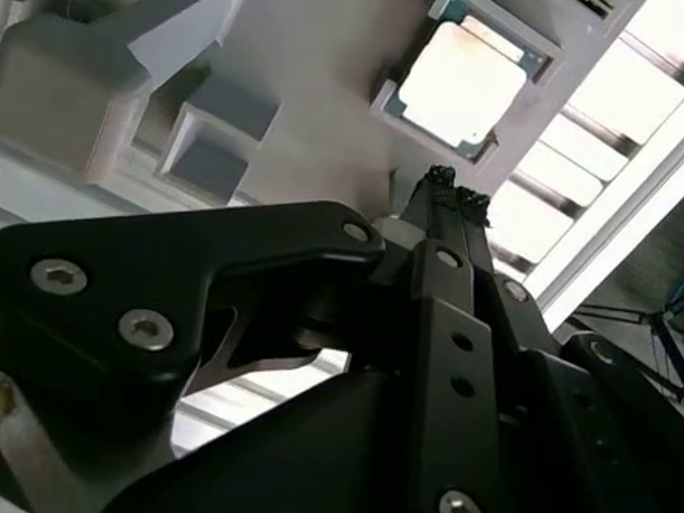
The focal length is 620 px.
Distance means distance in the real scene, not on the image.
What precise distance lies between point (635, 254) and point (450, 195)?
126.9 centimetres

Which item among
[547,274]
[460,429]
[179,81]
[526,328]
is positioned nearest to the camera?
[460,429]

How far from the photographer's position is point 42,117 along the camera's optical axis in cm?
14.2

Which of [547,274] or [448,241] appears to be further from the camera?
[547,274]

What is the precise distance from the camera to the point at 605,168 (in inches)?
11.38

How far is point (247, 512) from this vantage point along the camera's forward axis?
6.3 centimetres

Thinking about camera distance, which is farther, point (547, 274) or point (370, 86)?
point (547, 274)

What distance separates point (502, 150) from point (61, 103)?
197 millimetres

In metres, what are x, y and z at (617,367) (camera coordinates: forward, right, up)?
(0.112, 0.052, -0.021)

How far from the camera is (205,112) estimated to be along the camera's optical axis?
24.5 cm

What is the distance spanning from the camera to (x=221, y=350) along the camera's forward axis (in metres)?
0.101

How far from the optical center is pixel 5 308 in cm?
7.3

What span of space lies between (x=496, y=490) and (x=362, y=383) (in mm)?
25

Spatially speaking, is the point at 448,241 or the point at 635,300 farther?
the point at 635,300

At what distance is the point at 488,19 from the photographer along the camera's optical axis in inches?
9.55

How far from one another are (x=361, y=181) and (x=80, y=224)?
0.218 metres

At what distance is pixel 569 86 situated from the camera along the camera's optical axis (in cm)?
26.3

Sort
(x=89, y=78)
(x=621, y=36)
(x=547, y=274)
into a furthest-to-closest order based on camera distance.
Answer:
1. (x=547, y=274)
2. (x=621, y=36)
3. (x=89, y=78)

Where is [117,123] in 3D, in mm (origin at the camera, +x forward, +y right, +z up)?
(144, -50, 30)

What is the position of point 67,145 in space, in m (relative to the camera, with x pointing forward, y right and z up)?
(0.145, -0.062, 0.025)

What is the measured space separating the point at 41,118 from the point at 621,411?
0.134 meters

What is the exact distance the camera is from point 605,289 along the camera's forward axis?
133.5cm

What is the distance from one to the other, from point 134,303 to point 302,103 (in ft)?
0.702
